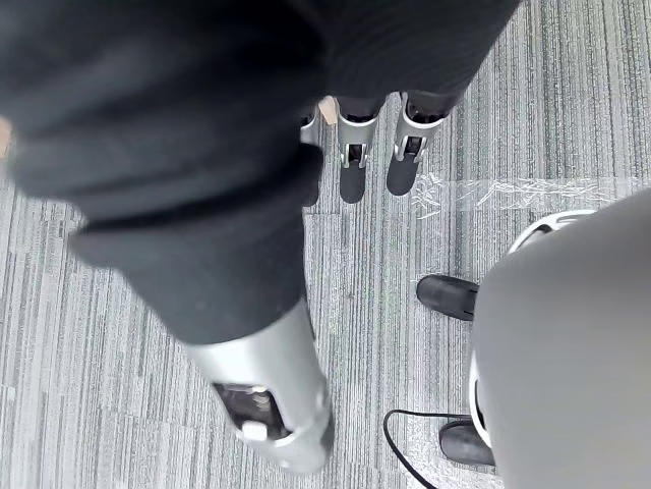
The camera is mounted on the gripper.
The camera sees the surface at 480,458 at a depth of 51.5 cm.
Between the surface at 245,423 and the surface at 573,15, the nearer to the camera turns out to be the surface at 245,423.
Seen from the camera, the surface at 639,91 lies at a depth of 48.7 cm.
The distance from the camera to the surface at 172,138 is 4.6 cm.
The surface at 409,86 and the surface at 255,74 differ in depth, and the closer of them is the surface at 255,74.
